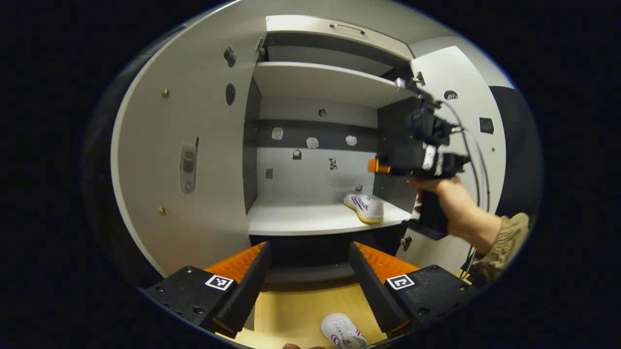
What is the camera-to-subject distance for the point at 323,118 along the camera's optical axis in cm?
47.5

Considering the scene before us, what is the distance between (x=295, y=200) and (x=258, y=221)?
0.553 ft

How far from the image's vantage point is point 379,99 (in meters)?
0.407

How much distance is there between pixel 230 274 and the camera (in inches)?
3.04

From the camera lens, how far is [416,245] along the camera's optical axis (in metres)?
0.334

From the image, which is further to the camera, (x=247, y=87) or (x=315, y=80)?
(x=315, y=80)

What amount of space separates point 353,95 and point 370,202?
370 mm

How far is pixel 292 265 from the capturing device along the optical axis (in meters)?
0.408

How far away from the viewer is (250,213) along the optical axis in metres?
0.387

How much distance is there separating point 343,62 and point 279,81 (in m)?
0.267

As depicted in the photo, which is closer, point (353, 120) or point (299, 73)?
point (299, 73)

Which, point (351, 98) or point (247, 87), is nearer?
point (247, 87)

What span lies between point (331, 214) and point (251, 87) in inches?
17.25

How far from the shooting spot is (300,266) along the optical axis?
40.8 centimetres

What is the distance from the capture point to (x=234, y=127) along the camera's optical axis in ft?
0.651

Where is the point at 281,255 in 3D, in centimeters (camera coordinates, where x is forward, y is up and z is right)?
(42.6, -28.1, -9.2)

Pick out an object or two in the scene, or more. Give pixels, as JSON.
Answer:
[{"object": "wooden floor", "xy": [301, 306]}]

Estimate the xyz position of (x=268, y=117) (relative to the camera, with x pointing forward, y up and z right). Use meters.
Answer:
(0.445, 0.215, -0.132)
